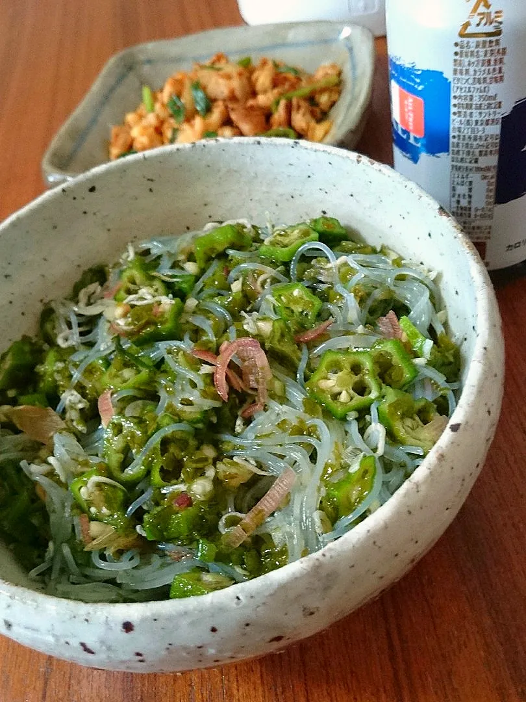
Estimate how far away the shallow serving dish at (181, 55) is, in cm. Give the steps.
Endpoints: (66, 119), (374, 78)
True span ≈ 17.1 cm
Span in the image = √((374 − 66)² + (119 − 78)²) = 311 px
Focal length ≈ 750 px
Depth = focal length × true span / span in the image = 750 × 17.1 / 311 = 41.2 cm
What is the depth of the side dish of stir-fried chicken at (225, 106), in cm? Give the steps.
Endpoints: (126, 114), (339, 95)
True span ≈ 11.2 cm
Span in the image = √((339 − 126)² + (114 − 95)²) = 214 px
Depth = focal length × true span / span in the image = 750 × 11.2 / 214 = 39.3 cm
